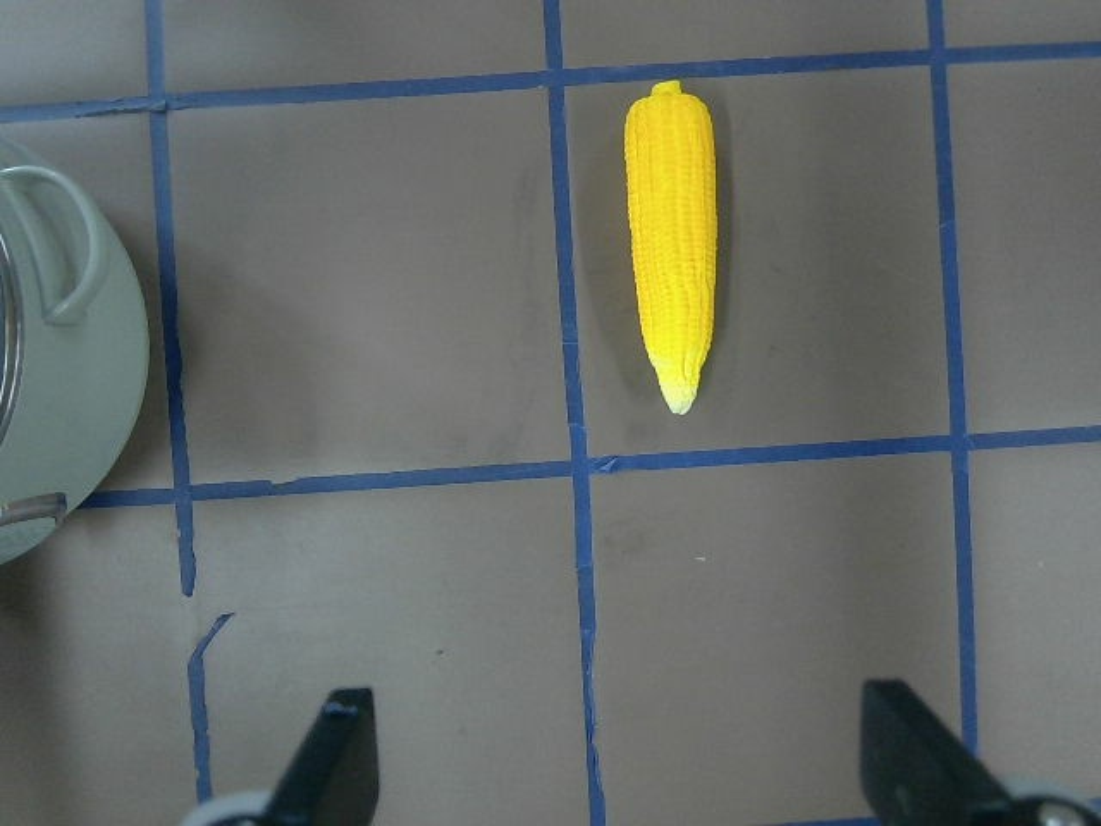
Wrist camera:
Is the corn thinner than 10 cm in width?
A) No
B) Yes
B
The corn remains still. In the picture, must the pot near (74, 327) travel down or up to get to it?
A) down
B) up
B
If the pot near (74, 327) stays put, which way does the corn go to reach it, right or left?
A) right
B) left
B
